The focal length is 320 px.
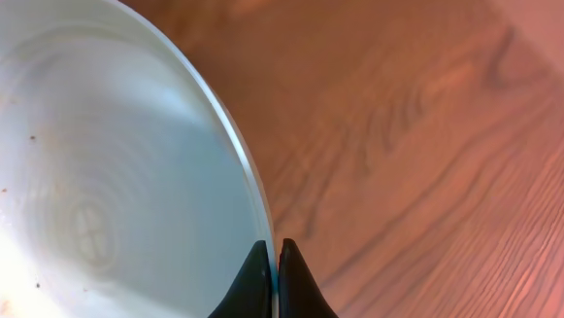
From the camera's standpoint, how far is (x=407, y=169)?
0.940 feet

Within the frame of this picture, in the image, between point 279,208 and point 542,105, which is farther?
point 542,105

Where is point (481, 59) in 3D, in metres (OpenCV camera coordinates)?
(0.217, -0.108, 0.346)

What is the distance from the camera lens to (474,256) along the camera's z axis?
0.936 ft

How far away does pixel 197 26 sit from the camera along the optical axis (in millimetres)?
261

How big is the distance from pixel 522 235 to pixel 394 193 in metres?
0.141

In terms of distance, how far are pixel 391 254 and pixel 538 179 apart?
191mm

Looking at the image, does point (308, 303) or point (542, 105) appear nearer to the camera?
point (308, 303)

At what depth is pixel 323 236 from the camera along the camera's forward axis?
9.91 inches

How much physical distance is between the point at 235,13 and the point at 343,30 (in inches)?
4.10

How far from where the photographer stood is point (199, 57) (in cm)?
25.3

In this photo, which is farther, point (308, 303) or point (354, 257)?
point (354, 257)

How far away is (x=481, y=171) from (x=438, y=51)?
13.0cm

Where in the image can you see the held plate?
(157,163)

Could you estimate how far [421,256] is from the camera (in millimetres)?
272

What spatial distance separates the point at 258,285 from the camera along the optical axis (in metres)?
0.070

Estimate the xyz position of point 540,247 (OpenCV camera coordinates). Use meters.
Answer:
(0.246, 0.084, 0.309)

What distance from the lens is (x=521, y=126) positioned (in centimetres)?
33.9
